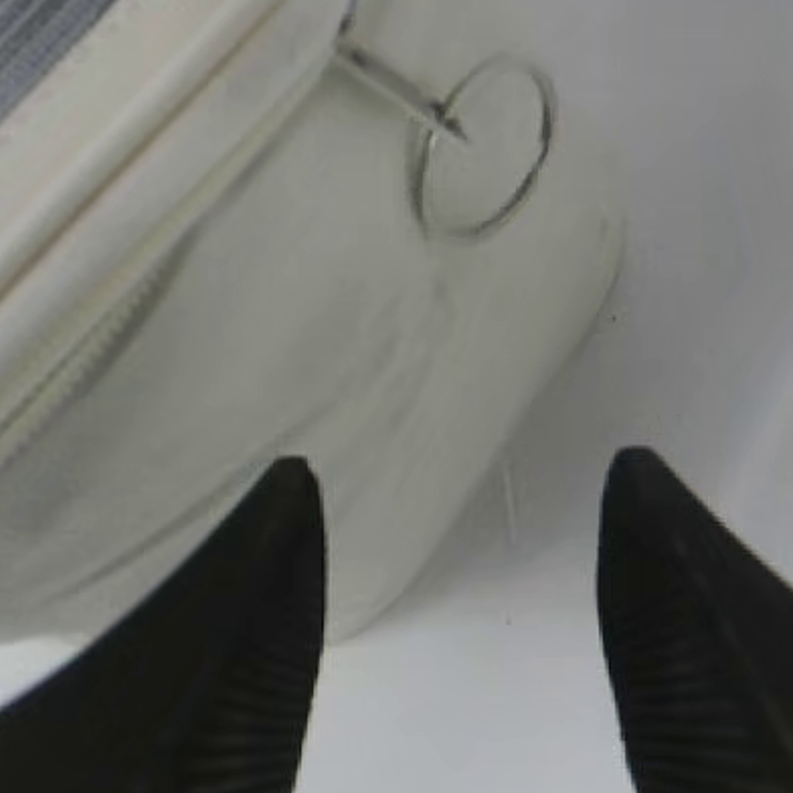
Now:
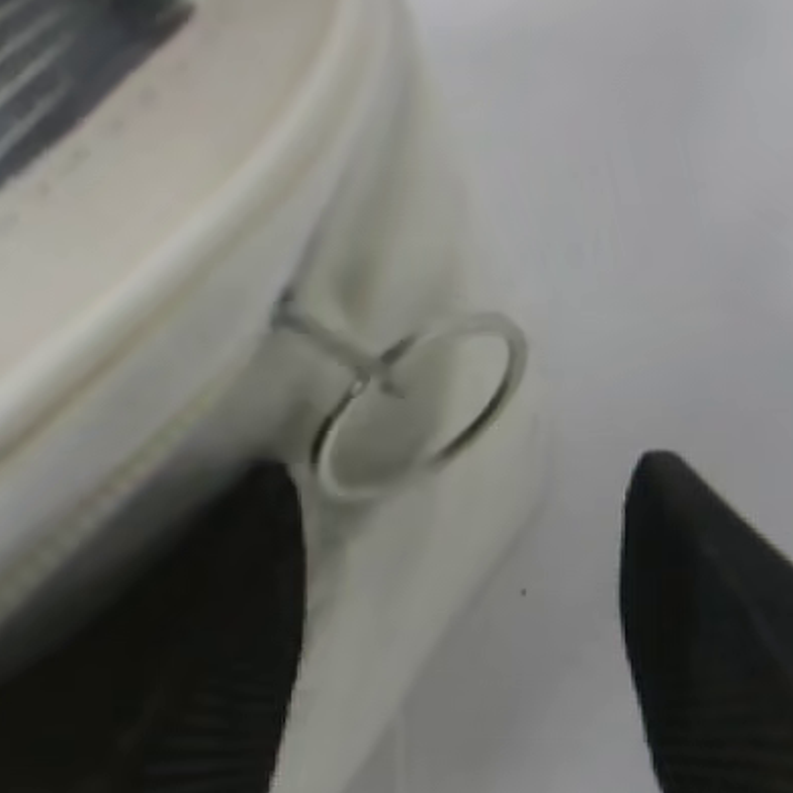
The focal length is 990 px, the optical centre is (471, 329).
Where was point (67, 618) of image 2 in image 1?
on the gripper
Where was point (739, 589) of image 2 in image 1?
on the gripper
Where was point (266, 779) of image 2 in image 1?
on the gripper
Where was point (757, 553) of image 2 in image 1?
on the gripper
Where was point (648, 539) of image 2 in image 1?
on the gripper
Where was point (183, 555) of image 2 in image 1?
on the gripper
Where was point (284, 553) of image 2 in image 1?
on the gripper
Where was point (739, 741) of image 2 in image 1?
on the gripper
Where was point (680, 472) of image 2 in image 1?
on the gripper
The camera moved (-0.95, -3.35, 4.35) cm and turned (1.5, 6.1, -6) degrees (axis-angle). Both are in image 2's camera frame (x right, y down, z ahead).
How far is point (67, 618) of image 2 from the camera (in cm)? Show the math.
Match in image 1: it moves with the camera, so can't triangulate
Depth ~ 8.7 cm
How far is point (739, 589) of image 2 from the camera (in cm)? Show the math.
Match in image 1: it moves with the camera, so can't triangulate
Depth ~ 8.6 cm
